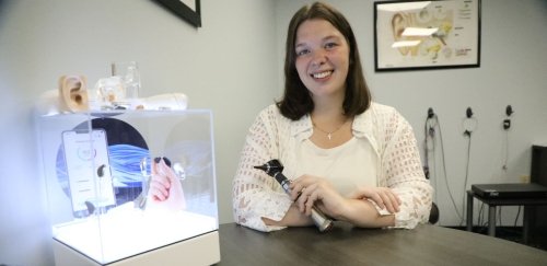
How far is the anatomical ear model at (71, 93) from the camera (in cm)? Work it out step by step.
Opposite edges: (73, 75), (73, 112)
Actual size ≈ 6.5 cm
Size in the image = 112 − 75 = 37 px
Focal length ≈ 300 px
Depth = focal length × actual size ÷ size in the image = 300 × 6.5 ÷ 37 = 52.7 cm
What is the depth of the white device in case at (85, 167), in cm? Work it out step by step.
Opposite edges: (81, 129), (93, 212)
Actual size ≈ 14.8 cm
Size in the image = √((93 − 81)² + (212 − 129)²) = 84 px
Depth = focal length × actual size ÷ size in the image = 300 × 14.8 ÷ 84 = 52.9 cm
